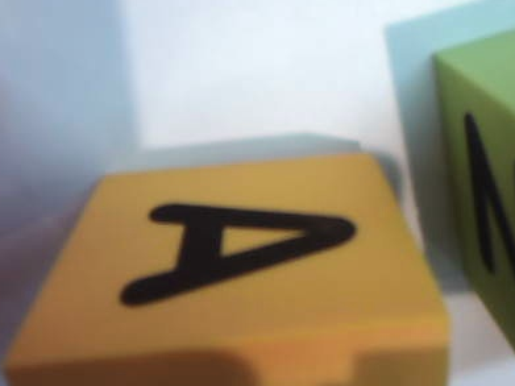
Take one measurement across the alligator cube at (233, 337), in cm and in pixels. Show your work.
Physical size ≈ 5.0 cm
Edge pixels: (16, 337), (448, 337)
Apparent size = 448 - 16 = 432 px
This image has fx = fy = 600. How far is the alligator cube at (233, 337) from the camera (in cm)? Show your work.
Depth = focal length * physical size / apparent size = 600 * 5.0 / 432 = 6.9 cm
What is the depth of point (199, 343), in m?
0.068
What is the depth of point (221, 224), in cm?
9.0
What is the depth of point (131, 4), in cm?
9.7
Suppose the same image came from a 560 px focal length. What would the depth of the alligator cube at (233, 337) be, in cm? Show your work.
Depth = focal length * physical size / apparent size = 560 * 5.0 / 432 = 6.5 cm
